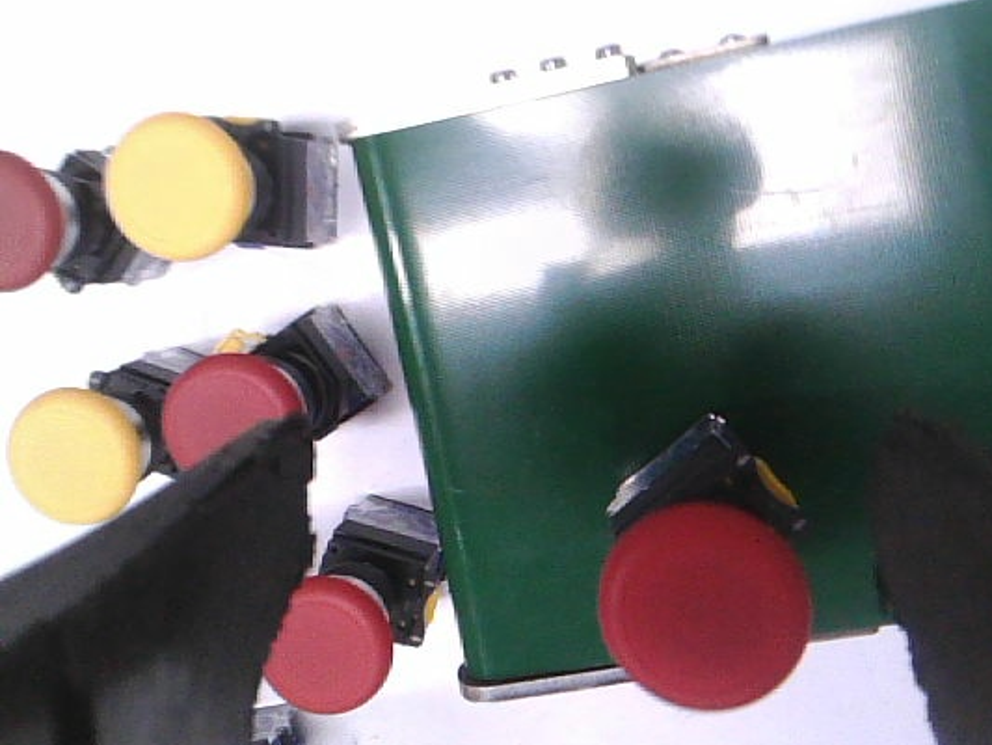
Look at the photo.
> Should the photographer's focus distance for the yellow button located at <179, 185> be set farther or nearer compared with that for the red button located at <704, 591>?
Farther.
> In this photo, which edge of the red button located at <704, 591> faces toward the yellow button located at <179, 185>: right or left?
Left.
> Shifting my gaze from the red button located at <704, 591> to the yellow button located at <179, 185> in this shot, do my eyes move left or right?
Left.
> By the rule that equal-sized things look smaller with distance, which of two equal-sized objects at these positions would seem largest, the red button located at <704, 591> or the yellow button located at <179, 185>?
The red button.
